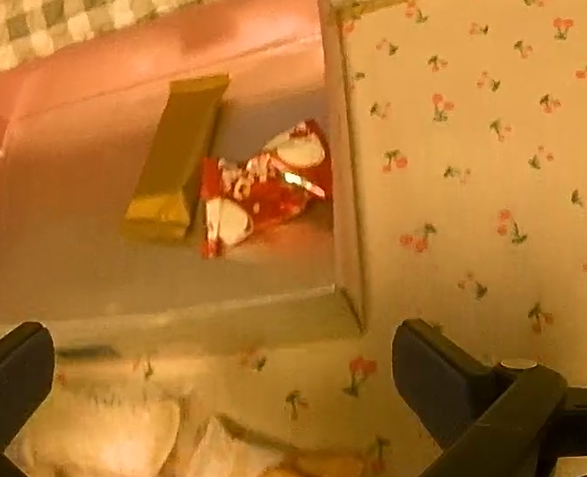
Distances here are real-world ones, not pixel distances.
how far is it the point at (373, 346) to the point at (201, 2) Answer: About 246 mm.
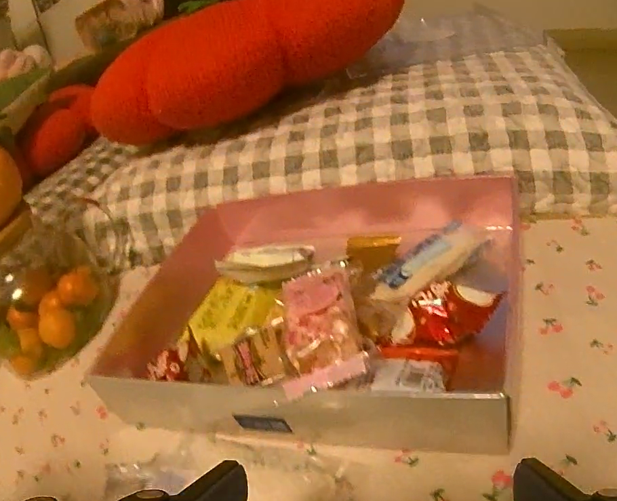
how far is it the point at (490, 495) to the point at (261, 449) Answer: About 114 mm.
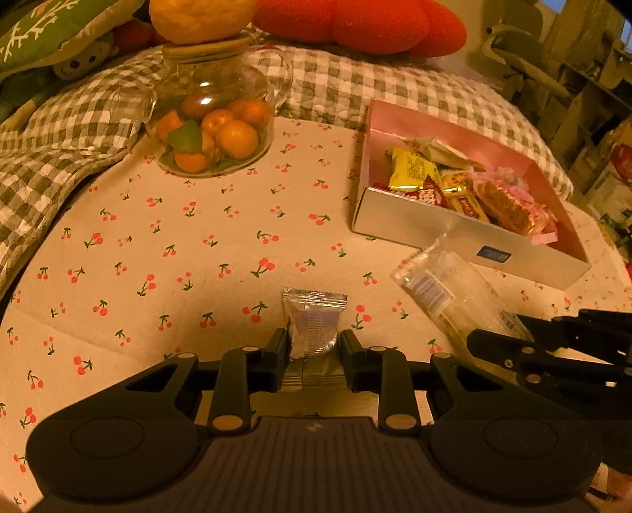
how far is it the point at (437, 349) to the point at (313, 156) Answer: About 223 mm.
